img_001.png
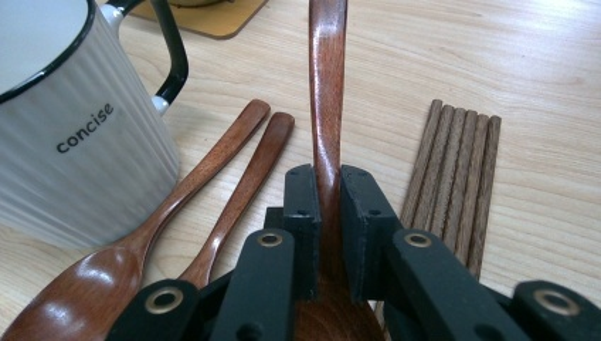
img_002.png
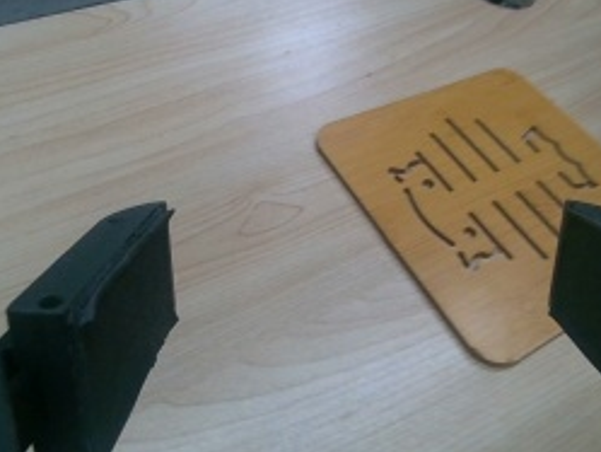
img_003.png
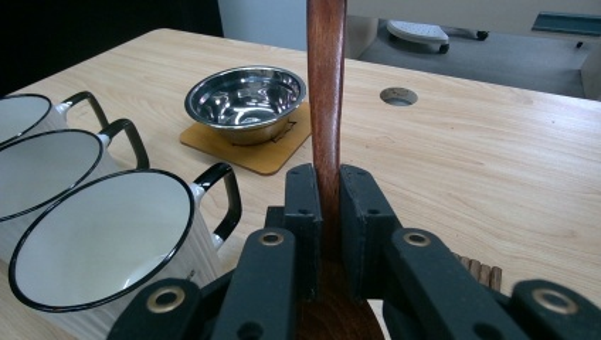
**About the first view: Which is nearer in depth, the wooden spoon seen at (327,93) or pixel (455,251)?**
the wooden spoon seen at (327,93)

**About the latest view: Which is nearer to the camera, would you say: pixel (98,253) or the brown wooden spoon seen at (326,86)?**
the brown wooden spoon seen at (326,86)

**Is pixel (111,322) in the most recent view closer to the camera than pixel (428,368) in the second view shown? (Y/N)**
Y

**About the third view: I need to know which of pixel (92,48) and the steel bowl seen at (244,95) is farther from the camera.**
pixel (92,48)

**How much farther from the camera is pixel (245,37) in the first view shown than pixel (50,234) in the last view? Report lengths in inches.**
3.6 inches

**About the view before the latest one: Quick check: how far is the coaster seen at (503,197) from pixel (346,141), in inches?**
3.2 inches

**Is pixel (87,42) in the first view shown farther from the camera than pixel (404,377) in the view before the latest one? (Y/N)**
N

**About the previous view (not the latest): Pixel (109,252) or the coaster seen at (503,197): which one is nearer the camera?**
pixel (109,252)

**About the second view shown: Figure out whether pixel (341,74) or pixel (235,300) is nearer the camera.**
pixel (235,300)

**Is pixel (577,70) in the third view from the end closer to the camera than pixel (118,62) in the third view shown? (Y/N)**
Y

